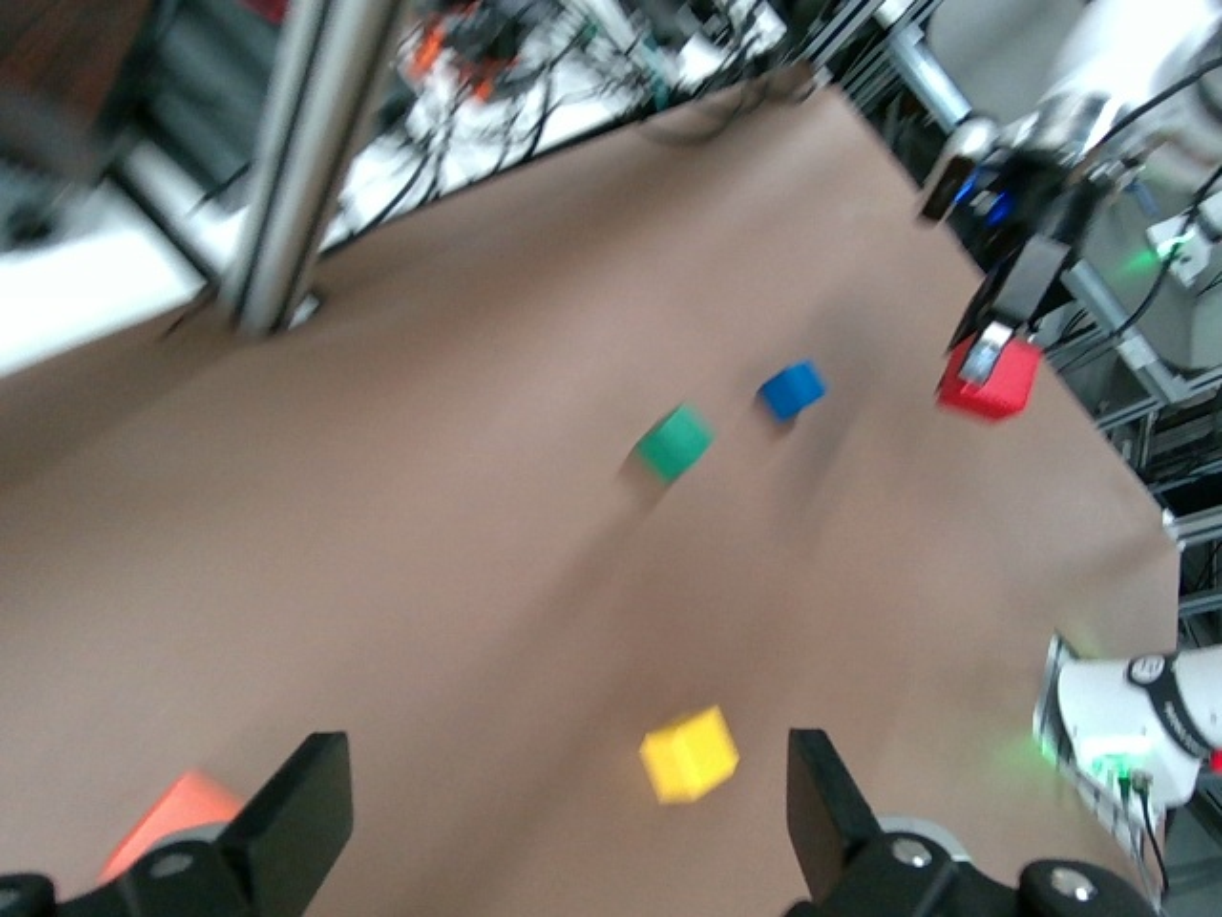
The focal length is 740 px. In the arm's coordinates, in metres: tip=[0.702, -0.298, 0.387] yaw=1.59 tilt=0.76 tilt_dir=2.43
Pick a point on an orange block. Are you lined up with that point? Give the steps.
Orange block: pixel (197, 801)
Spot straight below the gripper: (275, 799)
Gap right in the picture ≈ -0.047 m
Gap up in the picture ≈ -0.002 m
Picture right, in the arm's axes = (cos(yaw), sin(yaw)) = (cos(1.59), sin(1.59)) = (-0.019, 1.000)
Picture up, in the arm's axes = (-sin(yaw), cos(yaw)) = (-1.000, -0.019)
Move = gap right × picture right + gap up × picture up = -0.047 × (-0.019, 1.000) + (-0.002) × (-1.000, -0.019) = (0.003, -0.047) m
New position = tip + move = (0.702, -0.298) + (0.003, -0.047) = (0.705, -0.345) m
Distance to move = √(0.003² + (-0.047)²) = 0.047 m
Lined up (within 0.02 m)? 0.047 ≥ 0.02, so no
